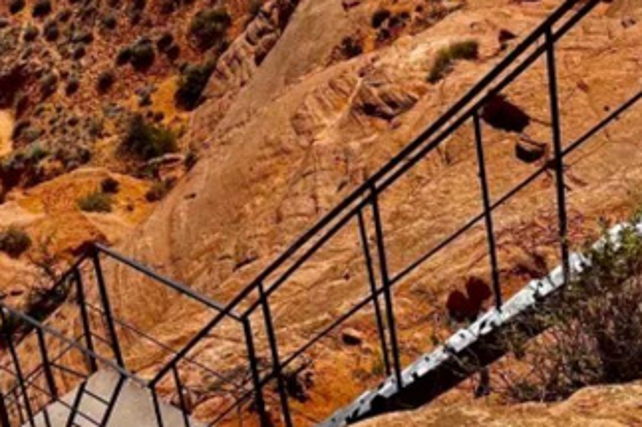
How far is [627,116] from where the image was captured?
1246 centimetres

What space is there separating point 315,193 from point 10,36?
18579 millimetres

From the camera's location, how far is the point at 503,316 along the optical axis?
21.0 ft

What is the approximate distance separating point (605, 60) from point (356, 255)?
3.76 m

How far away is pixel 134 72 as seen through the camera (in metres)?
28.6

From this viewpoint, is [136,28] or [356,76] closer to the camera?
[356,76]

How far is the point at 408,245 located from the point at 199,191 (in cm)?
549

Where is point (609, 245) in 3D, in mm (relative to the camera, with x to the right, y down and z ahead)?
(1248, 140, 5669)

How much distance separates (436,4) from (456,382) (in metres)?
12.5

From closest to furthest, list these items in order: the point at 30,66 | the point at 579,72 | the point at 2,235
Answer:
the point at 579,72
the point at 2,235
the point at 30,66

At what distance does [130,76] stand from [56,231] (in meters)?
8.77

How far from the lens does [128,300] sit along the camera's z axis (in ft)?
49.4

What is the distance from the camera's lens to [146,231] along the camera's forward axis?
1709 centimetres

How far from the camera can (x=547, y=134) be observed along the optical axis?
1274cm

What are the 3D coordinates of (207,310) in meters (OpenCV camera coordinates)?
(-1.08, 0.92, 12.93)

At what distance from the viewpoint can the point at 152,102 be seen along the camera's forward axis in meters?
27.6

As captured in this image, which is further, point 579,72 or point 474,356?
point 579,72

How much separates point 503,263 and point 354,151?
503 centimetres

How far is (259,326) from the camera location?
11.2 m

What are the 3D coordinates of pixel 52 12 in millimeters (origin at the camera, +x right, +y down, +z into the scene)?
(-6266, -4715, 31258)

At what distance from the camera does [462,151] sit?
518 inches

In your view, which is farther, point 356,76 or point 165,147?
point 165,147

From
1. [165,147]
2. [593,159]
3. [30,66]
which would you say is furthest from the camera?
[30,66]
